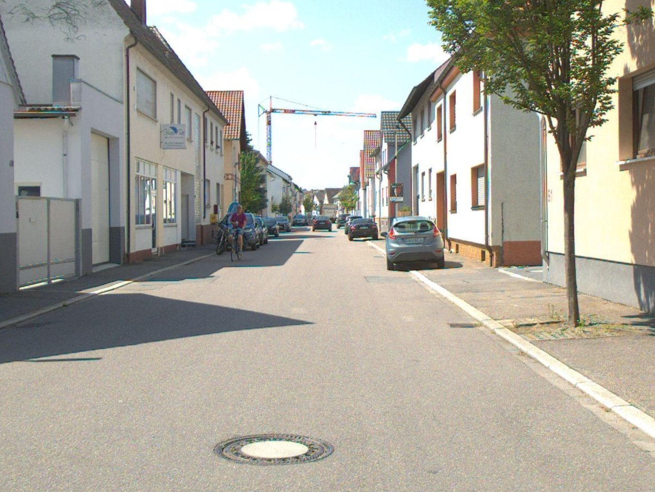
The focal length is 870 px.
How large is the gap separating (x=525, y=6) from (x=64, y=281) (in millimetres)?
14000

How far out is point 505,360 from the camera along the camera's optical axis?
31.3 feet

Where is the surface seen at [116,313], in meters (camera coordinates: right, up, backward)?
(-3.42, -1.04, -14.36)

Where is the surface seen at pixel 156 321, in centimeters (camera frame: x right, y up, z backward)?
(-250, -106, -1300)

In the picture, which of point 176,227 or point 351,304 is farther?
point 176,227

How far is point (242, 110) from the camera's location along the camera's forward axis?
6601cm

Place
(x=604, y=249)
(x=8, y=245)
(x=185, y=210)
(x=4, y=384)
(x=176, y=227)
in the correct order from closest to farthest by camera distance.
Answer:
(x=4, y=384), (x=604, y=249), (x=8, y=245), (x=176, y=227), (x=185, y=210)

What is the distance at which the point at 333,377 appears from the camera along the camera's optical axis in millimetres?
8489

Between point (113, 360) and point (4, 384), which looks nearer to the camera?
point (4, 384)

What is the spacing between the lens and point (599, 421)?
666 cm

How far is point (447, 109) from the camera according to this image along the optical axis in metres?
33.5

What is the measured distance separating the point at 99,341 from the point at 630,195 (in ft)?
26.9

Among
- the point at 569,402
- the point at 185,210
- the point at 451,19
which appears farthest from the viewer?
the point at 185,210

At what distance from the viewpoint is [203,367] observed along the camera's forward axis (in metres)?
8.98

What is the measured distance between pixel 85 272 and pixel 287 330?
12.4 meters

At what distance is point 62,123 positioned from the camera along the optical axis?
2253 centimetres

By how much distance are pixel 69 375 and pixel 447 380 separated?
3.73 metres

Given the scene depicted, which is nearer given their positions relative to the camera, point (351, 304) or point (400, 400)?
point (400, 400)

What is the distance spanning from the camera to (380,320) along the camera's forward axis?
13.1m

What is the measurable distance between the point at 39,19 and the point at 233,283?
12.7 m

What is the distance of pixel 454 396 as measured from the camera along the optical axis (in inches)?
300

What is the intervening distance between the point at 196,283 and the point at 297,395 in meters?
12.8

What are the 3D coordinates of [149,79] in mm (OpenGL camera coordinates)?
(-6499, 5798, -31981)
